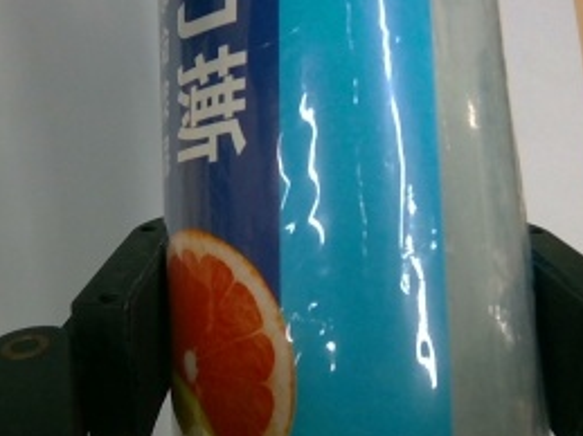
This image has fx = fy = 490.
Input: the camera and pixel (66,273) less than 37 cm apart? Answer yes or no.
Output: yes
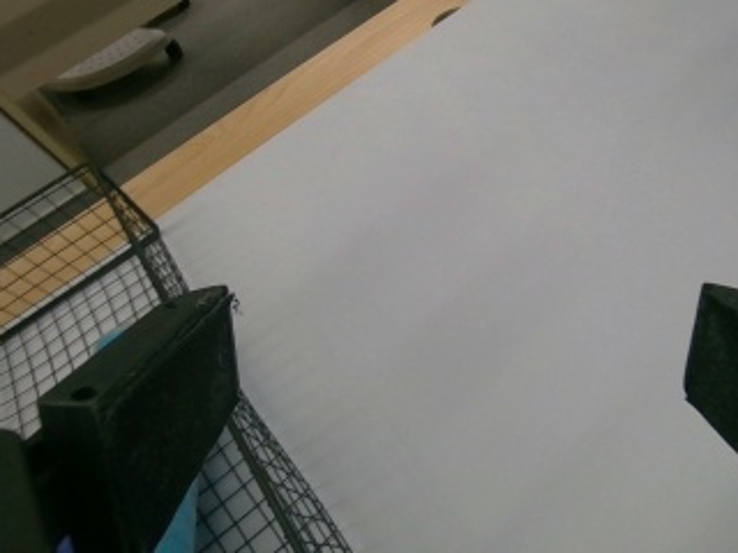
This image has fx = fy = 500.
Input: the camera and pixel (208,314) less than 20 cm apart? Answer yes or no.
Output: yes
